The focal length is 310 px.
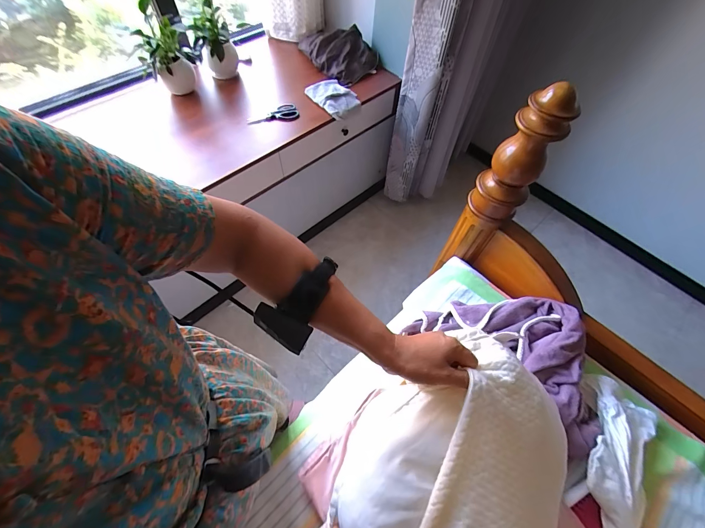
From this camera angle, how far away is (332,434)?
66.9 cm

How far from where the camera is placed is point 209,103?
126.1 cm

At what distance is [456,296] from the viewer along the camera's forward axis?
846mm

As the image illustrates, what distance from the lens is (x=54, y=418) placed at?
0.186 meters

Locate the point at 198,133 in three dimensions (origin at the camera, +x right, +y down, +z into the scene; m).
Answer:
(-0.579, -0.494, 1.177)

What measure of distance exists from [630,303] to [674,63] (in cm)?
114.2

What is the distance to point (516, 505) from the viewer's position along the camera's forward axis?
369mm

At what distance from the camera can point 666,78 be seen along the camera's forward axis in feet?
4.807

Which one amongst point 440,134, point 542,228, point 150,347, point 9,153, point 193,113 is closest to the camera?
point 9,153

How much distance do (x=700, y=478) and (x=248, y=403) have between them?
92.3 cm

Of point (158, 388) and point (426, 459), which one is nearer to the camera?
point (158, 388)

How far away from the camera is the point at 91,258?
21.4 cm

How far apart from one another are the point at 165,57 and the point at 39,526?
1363 mm

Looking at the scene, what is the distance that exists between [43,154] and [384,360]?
336 millimetres

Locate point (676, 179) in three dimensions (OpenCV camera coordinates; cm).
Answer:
(168.8, -43.9, 162.6)

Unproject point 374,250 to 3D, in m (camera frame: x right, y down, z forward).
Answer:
(0.118, -0.073, 1.657)

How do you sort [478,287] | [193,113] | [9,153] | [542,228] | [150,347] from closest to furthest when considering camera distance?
[9,153]
[150,347]
[478,287]
[193,113]
[542,228]

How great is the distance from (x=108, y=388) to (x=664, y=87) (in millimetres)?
2287

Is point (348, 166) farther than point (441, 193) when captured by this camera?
No

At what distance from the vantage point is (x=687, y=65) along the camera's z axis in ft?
4.594

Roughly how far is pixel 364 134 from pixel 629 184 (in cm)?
154.3

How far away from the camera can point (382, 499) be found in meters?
0.381

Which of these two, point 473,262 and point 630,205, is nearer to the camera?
point 473,262
